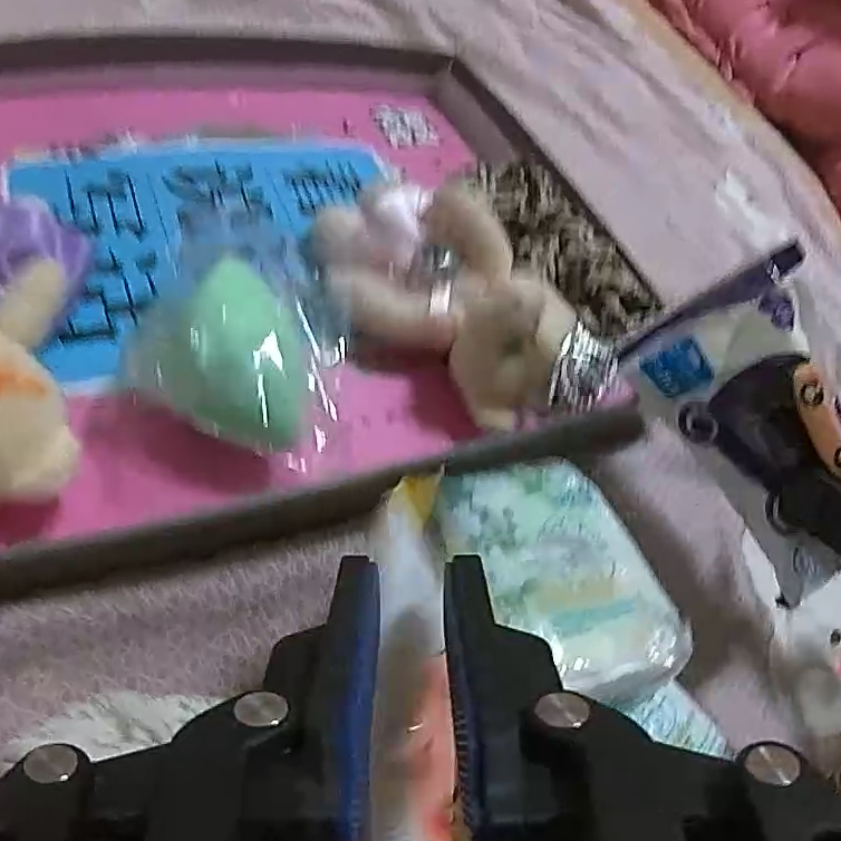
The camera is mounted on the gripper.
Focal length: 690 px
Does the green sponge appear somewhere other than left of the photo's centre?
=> No.
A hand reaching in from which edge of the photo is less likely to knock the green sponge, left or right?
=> Right.
